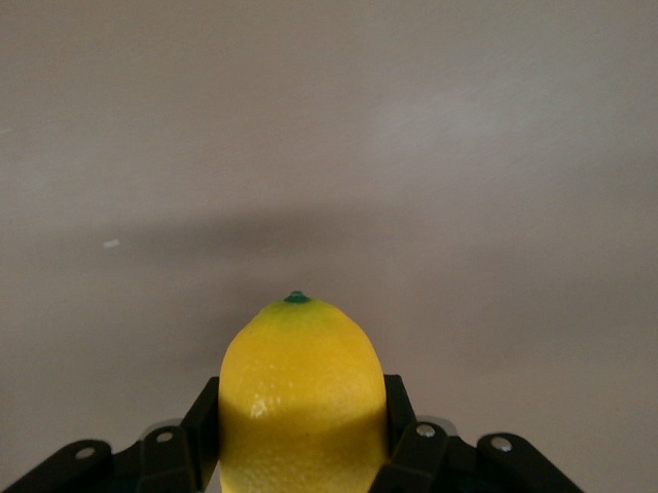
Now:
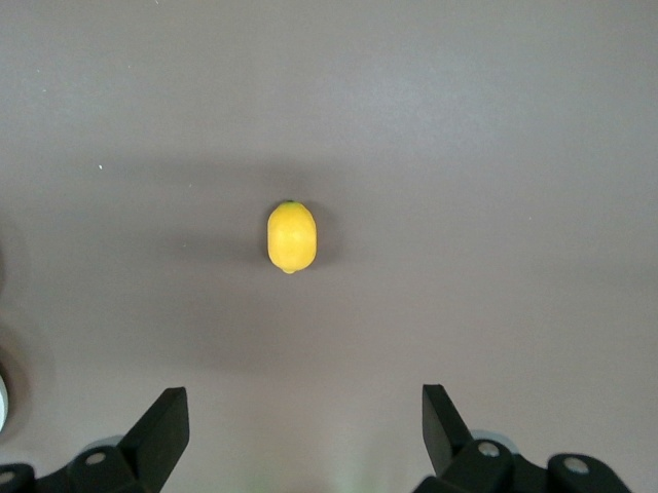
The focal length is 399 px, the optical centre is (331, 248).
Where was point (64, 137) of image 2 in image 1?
[35, 211]
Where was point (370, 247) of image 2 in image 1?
[614, 313]
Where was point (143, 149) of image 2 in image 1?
[170, 207]
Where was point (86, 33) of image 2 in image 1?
[48, 22]
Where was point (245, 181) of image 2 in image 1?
[360, 231]
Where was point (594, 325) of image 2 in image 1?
out of view
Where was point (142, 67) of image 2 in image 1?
[150, 61]
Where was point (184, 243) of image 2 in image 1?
hidden
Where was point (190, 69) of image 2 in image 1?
[236, 46]
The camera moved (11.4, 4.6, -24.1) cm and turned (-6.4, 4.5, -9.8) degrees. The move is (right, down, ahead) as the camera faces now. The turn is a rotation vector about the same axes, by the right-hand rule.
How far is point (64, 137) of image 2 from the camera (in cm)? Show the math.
Match in image 1: (35, 211)
Lens distortion: small
With the camera's turn undone = (35, 211) rotated by (6.4, -4.5, 9.8) degrees = (-9, 104)
Parallax in x = -9 - 64 = -73 px
Pixels from centre = -9 - 331 = -340 px
Depth = (focal length * move right - pixels from centre * move ahead) / parallax = (399 * 11.4 - (-340) * (-24.1)) / (-73) = (4548.6 - 8194) / (-73) = -3645.4 / (-73) = 49.9 cm
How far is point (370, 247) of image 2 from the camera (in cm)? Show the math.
Match in image 1: (614, 313)
Lens distortion: small
With the camera's turn undone = (614, 313) rotated by (6.4, -4.5, 9.8) degrees = (555, 307)
Parallax in x = 555 - 370 = 185 px
Pixels from centre = 555 - 331 = 224 px
Depth = (focal length * move right - pixels from centre * move ahead) / parallax = (399 * 11.4 - 224 * (-24.1)) / 185 = (4548.6 - (-5398.4)) / 185 = 9947 / 185 = 53.8 cm
